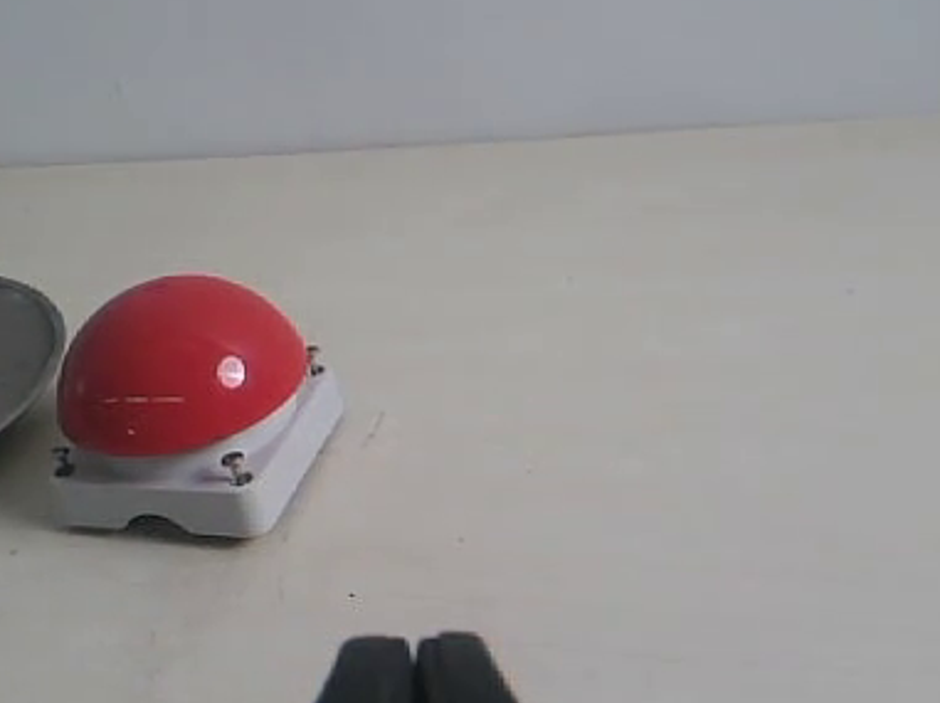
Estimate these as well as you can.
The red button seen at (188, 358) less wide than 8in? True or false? true
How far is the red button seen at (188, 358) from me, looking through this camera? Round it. 0.40m
